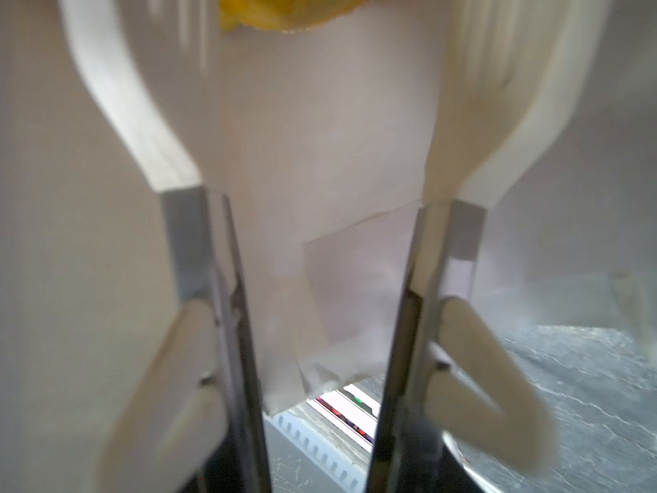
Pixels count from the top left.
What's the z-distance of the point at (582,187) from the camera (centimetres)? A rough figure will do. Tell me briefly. The distance from the camera to the point at (582,187) is 11 centimetres.
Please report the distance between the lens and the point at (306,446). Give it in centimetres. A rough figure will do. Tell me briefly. Measured from the camera, the point at (306,446) is 29 centimetres away.
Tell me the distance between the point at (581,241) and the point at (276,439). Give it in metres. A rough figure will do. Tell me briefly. Measured in 3D, the distance from the point at (581,241) to the point at (276,439) is 0.33 metres.
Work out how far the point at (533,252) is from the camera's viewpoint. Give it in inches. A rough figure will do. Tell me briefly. The z-distance from the camera to the point at (533,252) is 5 inches.
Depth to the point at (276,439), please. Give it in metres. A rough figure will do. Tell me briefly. The camera sees the point at (276,439) at a depth of 0.31 metres.
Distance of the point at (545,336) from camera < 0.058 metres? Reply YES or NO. NO
